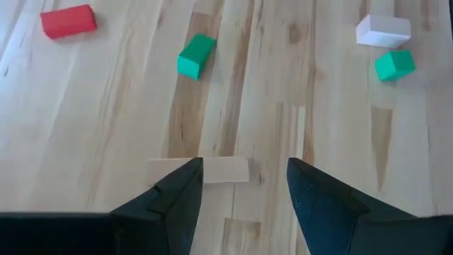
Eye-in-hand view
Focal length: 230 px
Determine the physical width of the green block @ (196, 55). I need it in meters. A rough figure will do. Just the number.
0.03
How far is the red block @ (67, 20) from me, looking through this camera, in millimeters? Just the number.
294
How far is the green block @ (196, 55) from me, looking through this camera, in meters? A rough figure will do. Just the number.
0.29
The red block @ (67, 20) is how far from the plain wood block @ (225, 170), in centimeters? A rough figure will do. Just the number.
28
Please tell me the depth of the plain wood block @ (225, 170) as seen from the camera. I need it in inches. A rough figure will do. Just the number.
11
